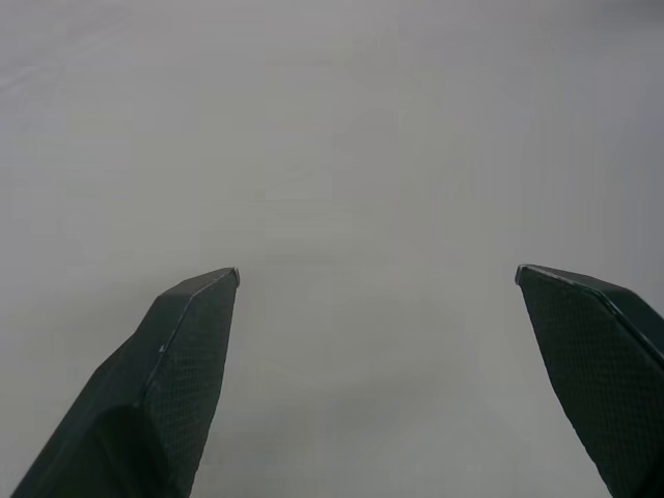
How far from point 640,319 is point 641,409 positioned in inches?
0.55

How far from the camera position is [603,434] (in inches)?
2.76

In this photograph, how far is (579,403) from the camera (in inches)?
3.02

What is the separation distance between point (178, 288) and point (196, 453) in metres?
0.029

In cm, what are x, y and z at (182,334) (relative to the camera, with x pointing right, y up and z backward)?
(-2.4, -1.3, -6.7)

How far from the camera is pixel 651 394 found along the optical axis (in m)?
0.060

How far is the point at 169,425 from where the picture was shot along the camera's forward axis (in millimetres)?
62

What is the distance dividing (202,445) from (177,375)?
0.061 ft

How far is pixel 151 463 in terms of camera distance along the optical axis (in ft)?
0.197

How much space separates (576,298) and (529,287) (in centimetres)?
1.8

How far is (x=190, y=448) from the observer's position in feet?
0.226

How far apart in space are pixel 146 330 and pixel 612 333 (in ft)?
0.250

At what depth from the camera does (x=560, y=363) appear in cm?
8.3

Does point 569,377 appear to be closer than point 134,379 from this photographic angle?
No

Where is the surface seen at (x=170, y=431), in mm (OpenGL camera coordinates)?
(-24, -27, -63)

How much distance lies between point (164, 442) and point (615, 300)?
0.254 feet

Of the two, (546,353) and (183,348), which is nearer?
(183,348)

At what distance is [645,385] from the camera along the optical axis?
0.061 metres

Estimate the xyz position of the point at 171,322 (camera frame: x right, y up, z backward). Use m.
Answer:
(-0.026, -0.011, -0.067)

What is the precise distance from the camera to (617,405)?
67 millimetres
